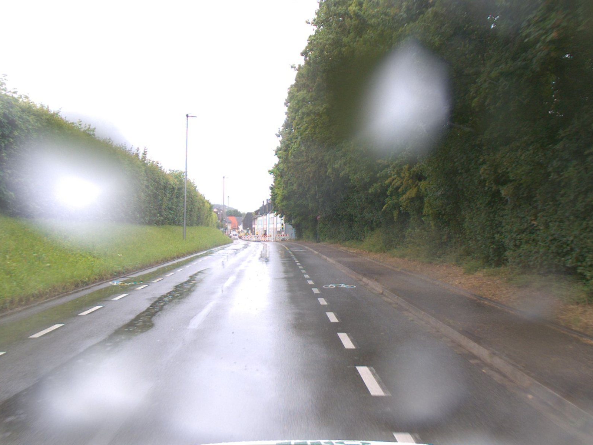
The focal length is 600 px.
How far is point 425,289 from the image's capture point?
13254 mm

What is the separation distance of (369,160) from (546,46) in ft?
55.1

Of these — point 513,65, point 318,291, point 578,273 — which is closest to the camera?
point 513,65

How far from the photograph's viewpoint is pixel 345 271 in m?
19.6

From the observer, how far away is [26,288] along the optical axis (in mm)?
11214

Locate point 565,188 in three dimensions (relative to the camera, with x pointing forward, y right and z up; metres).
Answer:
(10.45, 4.69, 0.56)

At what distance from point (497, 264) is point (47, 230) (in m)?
12.3

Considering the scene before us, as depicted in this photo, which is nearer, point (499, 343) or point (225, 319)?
point (499, 343)

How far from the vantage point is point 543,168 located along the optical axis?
10978 millimetres

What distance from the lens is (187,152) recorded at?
39.3m

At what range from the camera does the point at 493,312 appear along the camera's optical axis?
9.87 m

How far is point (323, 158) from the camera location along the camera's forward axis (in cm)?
3378

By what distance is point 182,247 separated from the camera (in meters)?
32.0

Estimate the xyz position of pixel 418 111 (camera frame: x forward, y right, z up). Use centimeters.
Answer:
(1320, 268, 234)

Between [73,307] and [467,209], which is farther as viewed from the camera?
[467,209]

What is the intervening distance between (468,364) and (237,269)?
14.5 metres

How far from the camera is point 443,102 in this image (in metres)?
13.8

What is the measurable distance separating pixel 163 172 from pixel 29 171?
75.2 ft

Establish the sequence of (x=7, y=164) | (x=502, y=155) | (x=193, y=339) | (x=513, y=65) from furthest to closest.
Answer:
1. (x=7, y=164)
2. (x=502, y=155)
3. (x=513, y=65)
4. (x=193, y=339)

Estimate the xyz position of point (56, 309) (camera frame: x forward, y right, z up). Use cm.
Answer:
(1263, -508, -176)

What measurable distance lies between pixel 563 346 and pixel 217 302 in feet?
20.6

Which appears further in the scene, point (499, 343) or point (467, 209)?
point (467, 209)

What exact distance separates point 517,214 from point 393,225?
13.5 metres
